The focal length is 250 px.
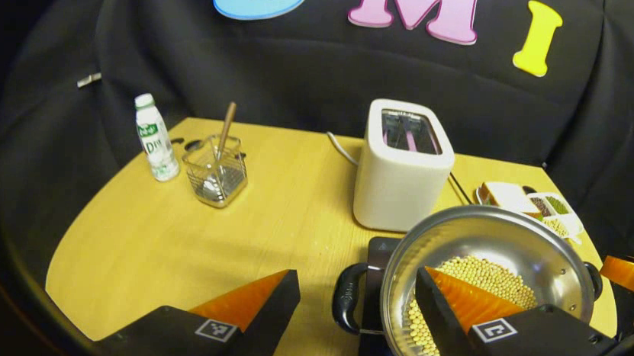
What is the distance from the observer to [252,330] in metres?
0.083

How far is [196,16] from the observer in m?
0.512

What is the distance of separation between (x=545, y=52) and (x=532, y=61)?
0.233 feet

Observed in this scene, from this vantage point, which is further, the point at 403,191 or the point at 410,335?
the point at 403,191

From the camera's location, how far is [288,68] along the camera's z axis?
2.086 ft

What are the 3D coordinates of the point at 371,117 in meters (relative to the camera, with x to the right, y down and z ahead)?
(0.086, -0.111, 0.376)

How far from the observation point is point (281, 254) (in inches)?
14.07

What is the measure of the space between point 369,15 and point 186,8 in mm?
560

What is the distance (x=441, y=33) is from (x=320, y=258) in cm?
67.6

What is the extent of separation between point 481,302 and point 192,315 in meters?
0.132

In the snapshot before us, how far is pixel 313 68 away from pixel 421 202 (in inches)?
20.52

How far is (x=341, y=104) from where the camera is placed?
0.686 m

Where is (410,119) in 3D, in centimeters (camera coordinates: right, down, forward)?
(16.5, -11.8, 39.8)

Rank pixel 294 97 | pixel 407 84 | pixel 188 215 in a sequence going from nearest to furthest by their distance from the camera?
pixel 188 215 → pixel 407 84 → pixel 294 97

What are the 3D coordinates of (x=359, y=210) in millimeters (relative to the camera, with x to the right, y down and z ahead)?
(67, 59, 384)

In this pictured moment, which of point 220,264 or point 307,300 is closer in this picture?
point 307,300

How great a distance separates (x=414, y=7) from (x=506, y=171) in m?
0.567

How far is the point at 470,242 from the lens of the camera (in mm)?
264

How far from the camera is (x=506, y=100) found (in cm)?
56.4

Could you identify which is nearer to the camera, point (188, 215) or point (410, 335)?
point (410, 335)

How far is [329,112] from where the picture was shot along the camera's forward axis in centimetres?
70.6

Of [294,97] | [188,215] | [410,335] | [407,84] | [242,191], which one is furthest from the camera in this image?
[294,97]

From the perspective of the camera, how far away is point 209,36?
566 millimetres
